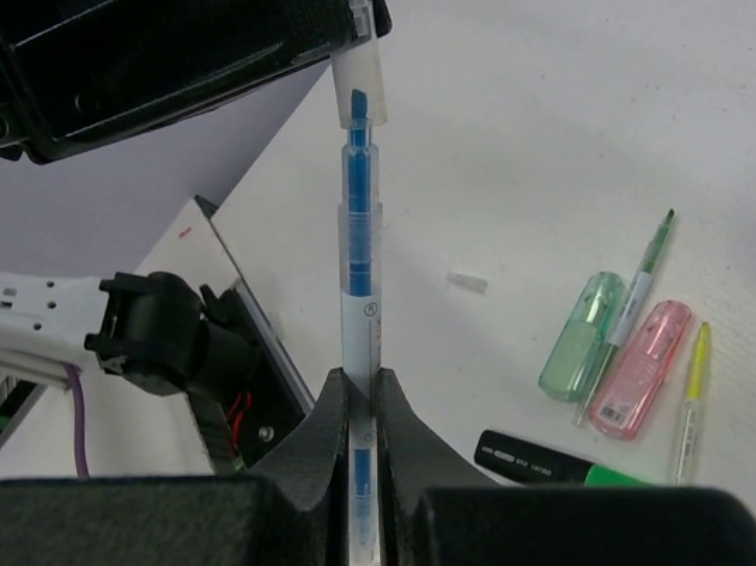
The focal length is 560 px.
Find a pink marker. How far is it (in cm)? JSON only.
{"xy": [642, 366], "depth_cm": 31.0}
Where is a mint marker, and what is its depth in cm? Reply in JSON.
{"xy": [583, 335], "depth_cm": 33.7}
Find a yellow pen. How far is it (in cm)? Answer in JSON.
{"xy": [691, 382], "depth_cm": 29.7}
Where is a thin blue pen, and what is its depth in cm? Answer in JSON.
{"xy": [358, 240], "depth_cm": 12.2}
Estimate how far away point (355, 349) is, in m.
0.133
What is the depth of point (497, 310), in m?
0.395
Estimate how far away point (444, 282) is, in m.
0.434
